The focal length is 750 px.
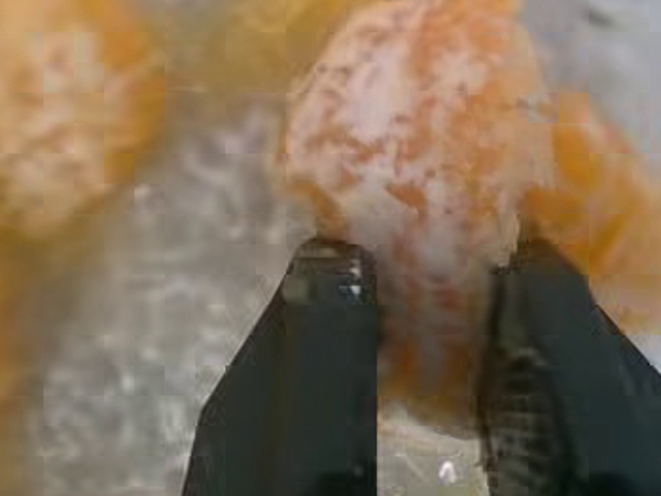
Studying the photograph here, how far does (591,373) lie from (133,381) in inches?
2.41

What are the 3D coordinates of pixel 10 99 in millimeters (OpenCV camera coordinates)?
(-34, -16, 80)

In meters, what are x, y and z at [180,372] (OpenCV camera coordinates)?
(-0.020, 0.017, 0.104)

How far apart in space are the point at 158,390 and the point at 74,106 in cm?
4.1

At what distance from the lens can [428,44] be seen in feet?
0.262

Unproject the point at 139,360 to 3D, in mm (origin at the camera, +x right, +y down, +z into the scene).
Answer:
(-26, 15, 102)

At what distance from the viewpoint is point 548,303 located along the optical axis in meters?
0.074

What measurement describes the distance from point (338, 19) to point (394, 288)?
3.5 centimetres

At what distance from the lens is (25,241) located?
0.294 ft

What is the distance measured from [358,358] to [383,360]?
0.020m

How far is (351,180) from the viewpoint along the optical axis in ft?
0.267

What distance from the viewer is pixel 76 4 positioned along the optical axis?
79 millimetres

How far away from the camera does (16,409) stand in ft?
0.313

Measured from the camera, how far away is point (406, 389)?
3.48 inches

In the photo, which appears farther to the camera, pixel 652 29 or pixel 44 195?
pixel 652 29

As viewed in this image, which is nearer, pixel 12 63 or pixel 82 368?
pixel 12 63

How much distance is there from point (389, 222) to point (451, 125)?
1.2 centimetres

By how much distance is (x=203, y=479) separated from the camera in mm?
65

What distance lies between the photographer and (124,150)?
0.278 feet

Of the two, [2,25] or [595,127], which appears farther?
[595,127]

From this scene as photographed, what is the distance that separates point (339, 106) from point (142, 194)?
3.1 cm
